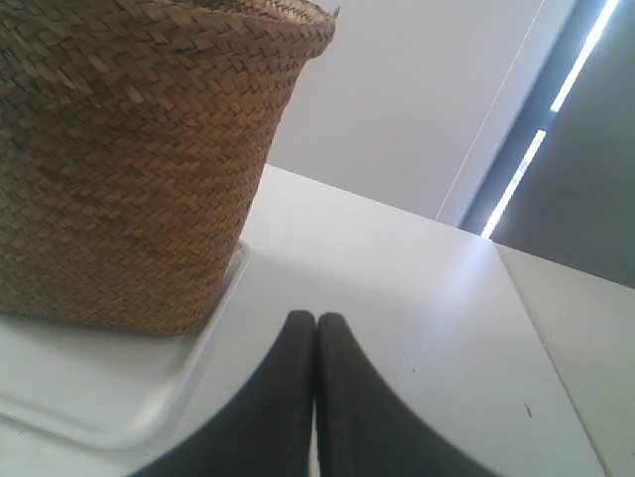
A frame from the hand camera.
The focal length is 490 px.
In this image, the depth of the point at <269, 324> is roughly 17 inches.
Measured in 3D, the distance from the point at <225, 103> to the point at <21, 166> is 5 inches.
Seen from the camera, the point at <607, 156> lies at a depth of 35 inches.
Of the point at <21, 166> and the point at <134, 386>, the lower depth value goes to the point at <21, 166>.
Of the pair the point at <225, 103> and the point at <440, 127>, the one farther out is the point at <440, 127>.
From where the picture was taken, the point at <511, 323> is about 22 inches away.
